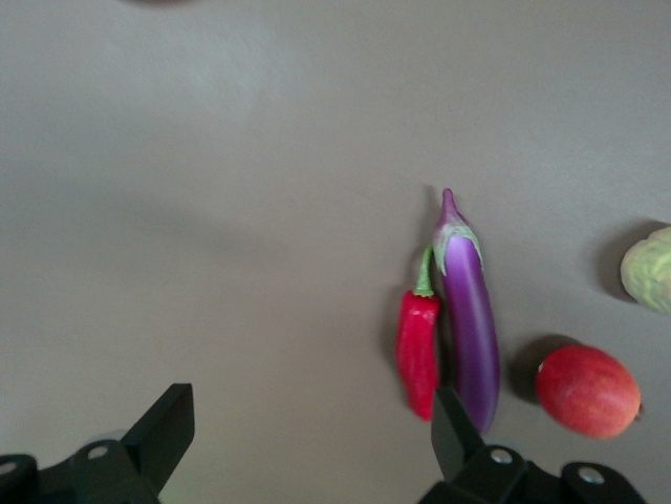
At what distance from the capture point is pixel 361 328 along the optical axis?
403mm

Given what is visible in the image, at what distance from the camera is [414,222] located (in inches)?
14.78

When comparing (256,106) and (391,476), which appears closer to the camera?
(256,106)

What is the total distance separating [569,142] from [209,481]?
0.51 metres

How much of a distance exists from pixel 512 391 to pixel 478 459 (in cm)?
34.2

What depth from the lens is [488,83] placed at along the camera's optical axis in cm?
34.3

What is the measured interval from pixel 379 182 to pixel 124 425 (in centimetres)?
38.5

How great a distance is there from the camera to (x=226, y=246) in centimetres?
39.4

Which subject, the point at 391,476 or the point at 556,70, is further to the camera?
the point at 391,476

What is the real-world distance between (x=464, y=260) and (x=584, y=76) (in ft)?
0.60

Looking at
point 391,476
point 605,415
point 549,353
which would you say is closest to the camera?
point 605,415

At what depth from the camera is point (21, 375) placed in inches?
17.56

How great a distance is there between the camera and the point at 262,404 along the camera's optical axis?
43.0 cm

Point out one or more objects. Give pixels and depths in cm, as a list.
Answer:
- apple [587,391]: 33.2 cm

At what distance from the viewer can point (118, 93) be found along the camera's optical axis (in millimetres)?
370

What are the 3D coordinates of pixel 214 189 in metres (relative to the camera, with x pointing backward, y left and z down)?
(-0.383, 0.117, -0.063)

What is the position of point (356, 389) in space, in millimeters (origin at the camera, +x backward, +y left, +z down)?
(-418, -19, 136)

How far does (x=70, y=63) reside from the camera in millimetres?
367
